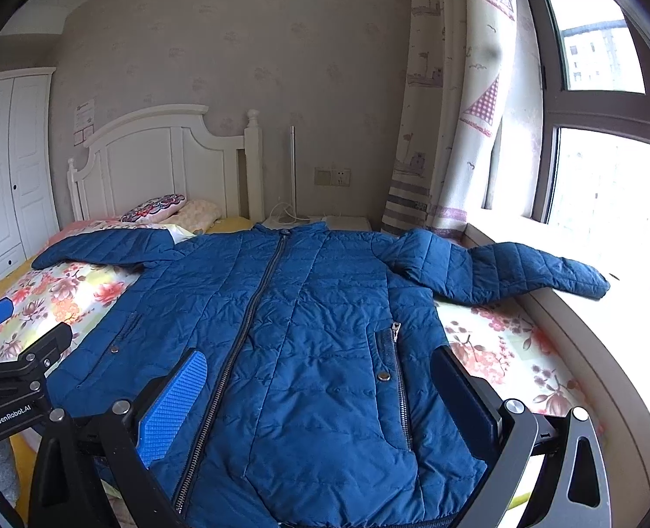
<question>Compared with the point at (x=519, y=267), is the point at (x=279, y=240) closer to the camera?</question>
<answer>No</answer>
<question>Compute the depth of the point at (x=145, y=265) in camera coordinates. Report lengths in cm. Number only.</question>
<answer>42.1</answer>
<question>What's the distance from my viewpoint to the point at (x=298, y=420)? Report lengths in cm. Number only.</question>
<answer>17.4</answer>
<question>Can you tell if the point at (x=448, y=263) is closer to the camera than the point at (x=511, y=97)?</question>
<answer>Yes</answer>
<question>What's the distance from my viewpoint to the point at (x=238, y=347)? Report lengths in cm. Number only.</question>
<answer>24.8</answer>
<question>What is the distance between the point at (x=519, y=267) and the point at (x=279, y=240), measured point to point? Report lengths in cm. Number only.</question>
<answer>45.4</answer>
